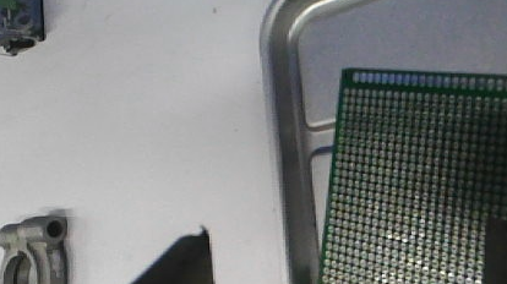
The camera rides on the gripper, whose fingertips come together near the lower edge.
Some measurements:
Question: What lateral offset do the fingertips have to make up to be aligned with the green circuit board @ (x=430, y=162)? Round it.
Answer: It comes to 0.02 m to the right.

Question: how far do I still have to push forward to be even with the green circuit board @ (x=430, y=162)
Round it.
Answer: 0.06 m ahead.

